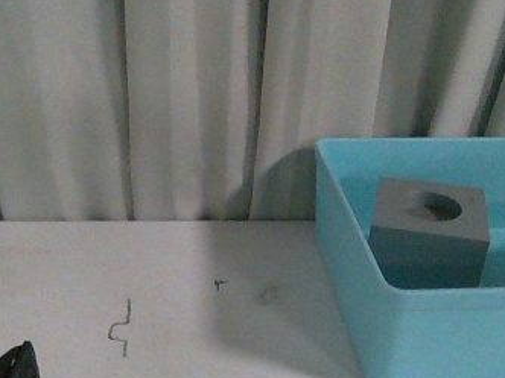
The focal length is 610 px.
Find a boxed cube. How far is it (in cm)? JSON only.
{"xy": [428, 231], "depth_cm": 46.8}
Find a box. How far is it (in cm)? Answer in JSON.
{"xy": [422, 340], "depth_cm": 39.7}
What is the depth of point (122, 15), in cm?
51.7
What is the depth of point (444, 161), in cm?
58.5
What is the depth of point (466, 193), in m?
0.51
